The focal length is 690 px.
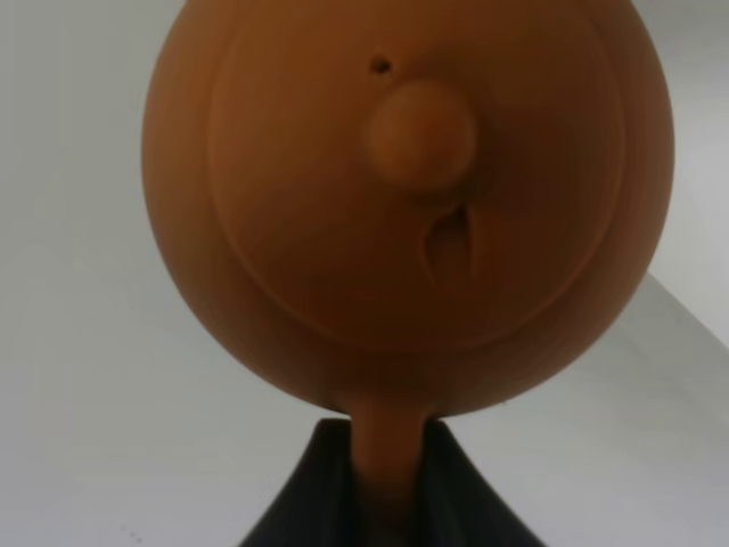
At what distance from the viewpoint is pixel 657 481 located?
366 millimetres

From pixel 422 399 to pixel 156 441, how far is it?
0.285 m

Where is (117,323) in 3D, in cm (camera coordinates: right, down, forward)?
(-12.1, 2.6, 34.2)

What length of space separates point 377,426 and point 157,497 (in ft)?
0.967

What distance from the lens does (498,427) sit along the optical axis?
1.185 ft

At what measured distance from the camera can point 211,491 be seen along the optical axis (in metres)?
0.355

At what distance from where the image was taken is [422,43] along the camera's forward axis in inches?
3.45

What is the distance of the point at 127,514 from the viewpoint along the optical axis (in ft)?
1.173

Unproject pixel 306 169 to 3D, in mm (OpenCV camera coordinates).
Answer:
(-7, -13, 89)

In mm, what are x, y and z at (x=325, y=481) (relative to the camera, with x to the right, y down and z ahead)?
(-5, 25, 83)

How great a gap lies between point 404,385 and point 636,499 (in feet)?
1.045

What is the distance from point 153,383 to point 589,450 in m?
0.226

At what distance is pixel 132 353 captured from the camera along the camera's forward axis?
13.61 inches

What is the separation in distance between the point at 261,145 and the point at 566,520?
1.092 ft

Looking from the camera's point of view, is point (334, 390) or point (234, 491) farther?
point (234, 491)

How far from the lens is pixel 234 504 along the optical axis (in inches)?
14.03

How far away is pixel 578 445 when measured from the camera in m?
0.363

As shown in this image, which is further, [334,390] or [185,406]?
[185,406]

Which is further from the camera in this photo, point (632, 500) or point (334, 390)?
point (632, 500)

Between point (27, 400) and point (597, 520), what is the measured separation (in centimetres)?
29.7

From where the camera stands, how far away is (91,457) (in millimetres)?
352
